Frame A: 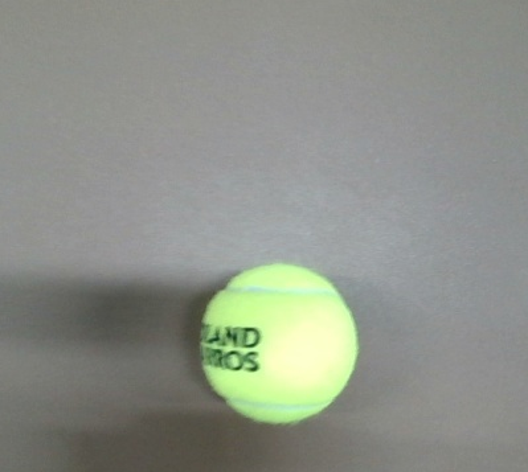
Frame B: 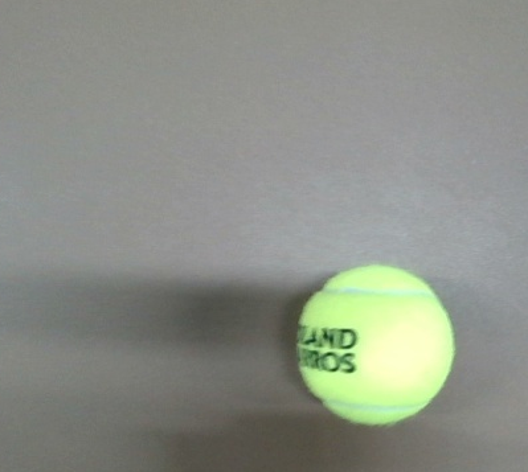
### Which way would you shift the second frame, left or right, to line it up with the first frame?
Left.

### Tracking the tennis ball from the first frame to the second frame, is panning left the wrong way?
Yes.

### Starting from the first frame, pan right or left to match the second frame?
Left.

